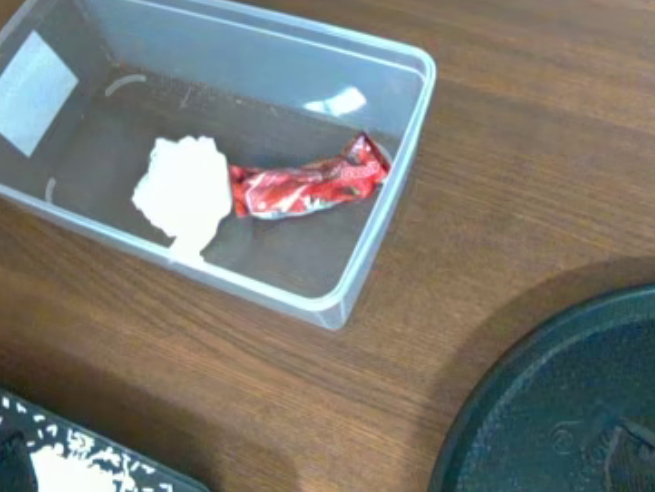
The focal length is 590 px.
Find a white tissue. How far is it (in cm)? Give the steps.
Pixel: (184, 200)
Opposite edges: (168, 235), (209, 138)
Apparent size = sqrt((209 - 168)**2 + (235 - 138)**2) = 105 px
Physical size ~ 8.0 cm
Depth = focal length * physical size / apparent size = 590 * 8.0 / 105 = 45.0 cm
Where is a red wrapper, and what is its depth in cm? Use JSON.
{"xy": [289, 191], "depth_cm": 43.2}
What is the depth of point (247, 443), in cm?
39.4
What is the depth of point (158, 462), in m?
0.397
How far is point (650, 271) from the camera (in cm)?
40.5
